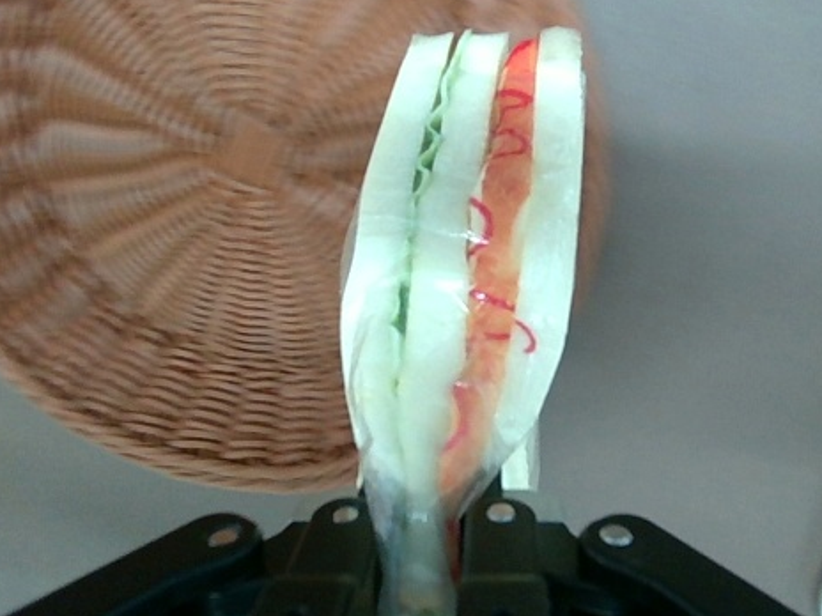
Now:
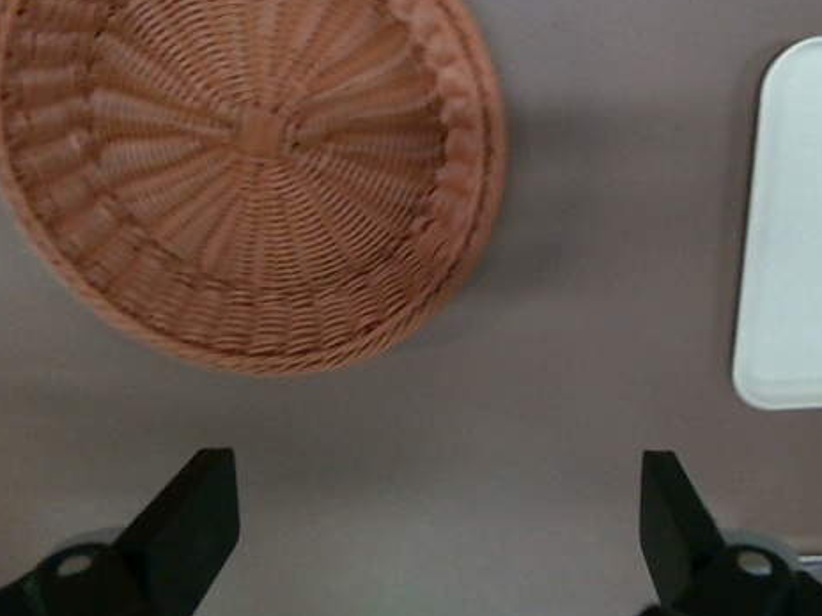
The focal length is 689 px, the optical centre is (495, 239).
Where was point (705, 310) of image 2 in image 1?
[805, 511]
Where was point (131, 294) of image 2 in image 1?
[30, 331]
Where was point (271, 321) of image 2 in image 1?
[215, 404]
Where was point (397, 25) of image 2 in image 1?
hidden
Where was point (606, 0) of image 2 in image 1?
[774, 68]
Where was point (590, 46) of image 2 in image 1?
[736, 127]
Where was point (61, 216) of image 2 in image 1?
out of view
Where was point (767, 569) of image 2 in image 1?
on the gripper
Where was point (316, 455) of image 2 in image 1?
hidden
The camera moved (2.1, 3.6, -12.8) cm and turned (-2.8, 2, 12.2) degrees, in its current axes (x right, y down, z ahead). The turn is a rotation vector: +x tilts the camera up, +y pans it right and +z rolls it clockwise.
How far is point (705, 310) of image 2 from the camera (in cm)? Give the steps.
Same point in image 1: (805, 511)
Lens distortion: small
With the camera's turn undone = (805, 511) rotated by (2.8, -2, -12.2) degrees = (817, 403)
Parallax in x = 817 - 705 = 112 px
Pixels from centre = 817 - 495 = 322 px
Depth = (focal length * move right - pixels from centre * move ahead) / parallax = (689 * 2.1 - 322 * (-12.8)) / 112 = (1446.9 - (-4121.6)) / 112 = 5568.5 / 112 = 49.7 cm
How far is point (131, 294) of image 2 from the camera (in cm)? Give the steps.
Same point in image 1: (30, 331)
Lens distortion: small
With the camera's turn undone = (30, 331) rotated by (2.8, -2, -12.2) degrees = (26, 399)
Parallax in x = 26 - 131 = -105 px
Pixels from centre = 26 - 495 = -469 px
Depth = (focal length * move right - pixels from centre * move ahead) / parallax = (689 * 2.1 - (-469) * (-12.8)) / (-105) = (1446.9 - 6003.2) / (-105) = -4556.3 / (-105) = 43.4 cm
